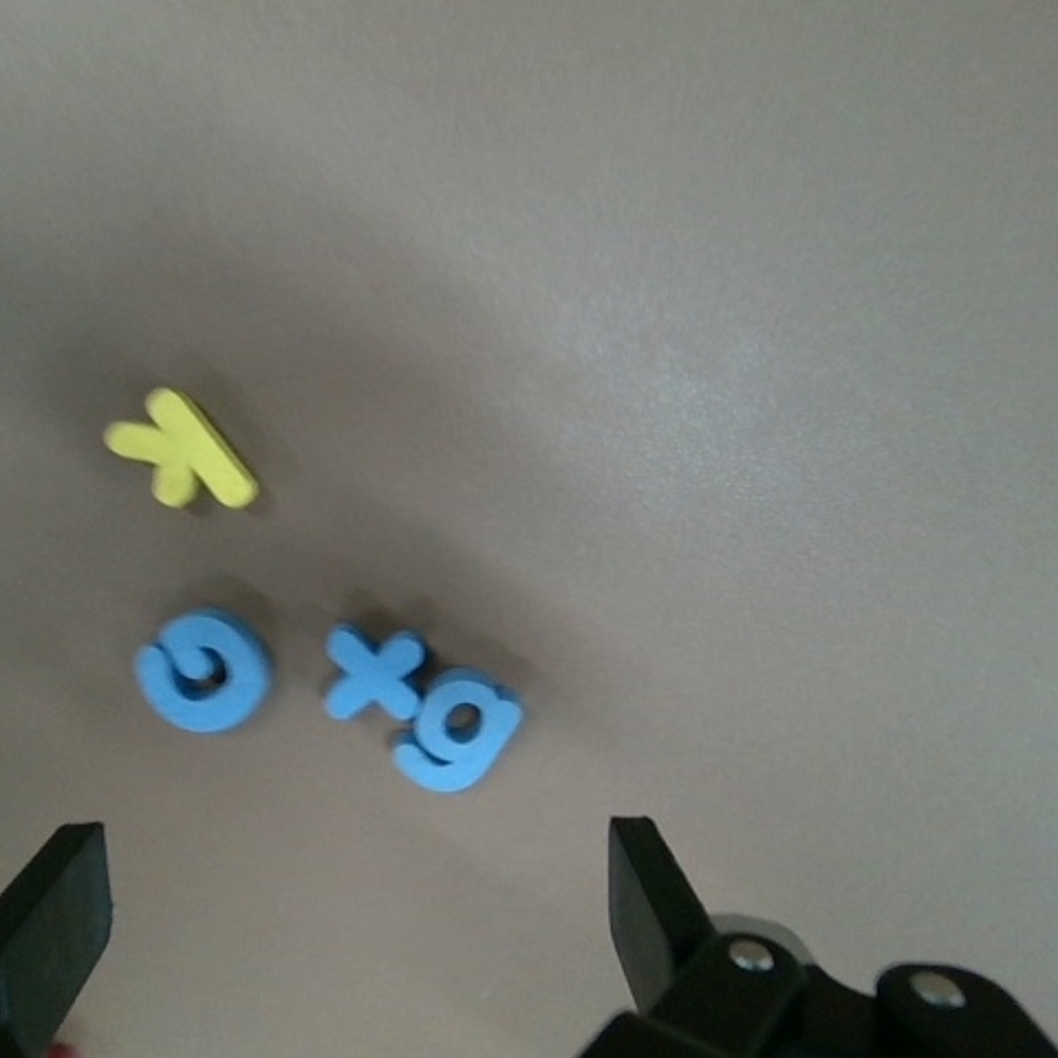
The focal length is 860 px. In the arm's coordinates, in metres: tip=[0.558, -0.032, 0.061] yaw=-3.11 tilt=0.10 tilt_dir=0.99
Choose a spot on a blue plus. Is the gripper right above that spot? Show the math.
Blue plus: at (378, 673)
Where the gripper would land: (385, 711)
Error right in the image ≈ -0.001 m
Error up in the image ≈ 0.012 m
Image right, in the arm's axes = (cos(yaw), sin(yaw)) = (cos(-3.11), sin(-3.11)) = (-1.000, -0.032)
Image up, in the arm's axes = (-sin(yaw), cos(yaw)) = (0.032, -1.000)
Move = error right · image right + error up · image up = -0.001 · (-1.000, -0.032) + 0.012 · (0.032, -1.000) = (0.001, -0.012) m
Goal = tip + move = (0.558, -0.032) + (0.001, -0.012) = (0.559, -0.044) m
Length of the move = √(0.001² + (-0.012)²) = 0.012 m
Lined up (within 0.02 m)? 0.012 < 0.02, so yes
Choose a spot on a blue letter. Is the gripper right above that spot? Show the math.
Blue letter: at (201, 673)
Where the gripper would land: (385, 711)
Error right in the image ≈ -0.047 m
Error up in the image ≈ 0.011 m
Image right, in the arm's axes = (cos(yaw), sin(yaw)) = (cos(-3.11), sin(-3.11)) = (-1.000, -0.032)
Image up, in the arm's axes = (-sin(yaw), cos(yaw)) = (0.032, -1.000)
Move = error right · image right + error up · image up = -0.047 · (-1.000, -0.032) + 0.011 · (0.032, -1.000) = (0.047, -0.009) m
Goal = tip + move = (0.558, -0.032) + (0.047, -0.009) = (0.605, -0.041) m
Length of the move = √(0.047² + (-0.009)²) = 0.048 m
Lined up (within 0.02 m)? 0.048 ≥ 0.02, so no
